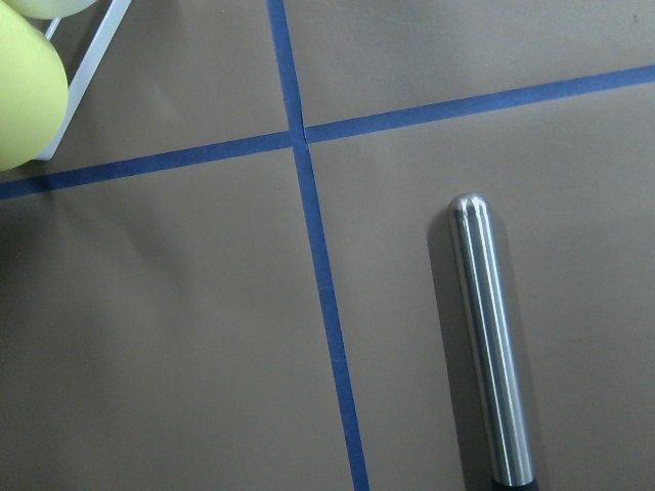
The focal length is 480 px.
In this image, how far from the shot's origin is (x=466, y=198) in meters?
0.276

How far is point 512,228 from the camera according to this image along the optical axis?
0.289 metres

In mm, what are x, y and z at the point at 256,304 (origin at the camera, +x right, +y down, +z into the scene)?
(-45, 35, 296)

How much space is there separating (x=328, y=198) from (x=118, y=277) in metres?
0.139

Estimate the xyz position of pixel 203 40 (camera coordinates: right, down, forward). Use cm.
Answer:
(-7.4, -12.3, 28.1)

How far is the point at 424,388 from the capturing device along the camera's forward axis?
0.981ft

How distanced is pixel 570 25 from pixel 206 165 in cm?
23.0

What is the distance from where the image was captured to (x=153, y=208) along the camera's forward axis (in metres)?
0.291

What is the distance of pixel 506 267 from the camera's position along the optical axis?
29.1 centimetres

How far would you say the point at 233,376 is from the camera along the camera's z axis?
11.83 inches

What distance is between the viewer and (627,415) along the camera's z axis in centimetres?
29.8

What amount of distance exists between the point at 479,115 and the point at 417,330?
136mm

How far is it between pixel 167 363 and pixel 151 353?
0.012 metres

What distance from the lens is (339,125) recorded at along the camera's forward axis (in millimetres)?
285

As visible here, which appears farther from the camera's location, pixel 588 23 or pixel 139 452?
pixel 139 452

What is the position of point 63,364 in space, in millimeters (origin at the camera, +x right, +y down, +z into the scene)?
(-167, 74, 301)

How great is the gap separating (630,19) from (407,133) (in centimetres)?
14.5

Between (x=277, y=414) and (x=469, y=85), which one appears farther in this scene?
(x=277, y=414)

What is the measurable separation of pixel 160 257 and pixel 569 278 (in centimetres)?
25.2

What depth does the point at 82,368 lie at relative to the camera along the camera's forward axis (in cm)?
30.1
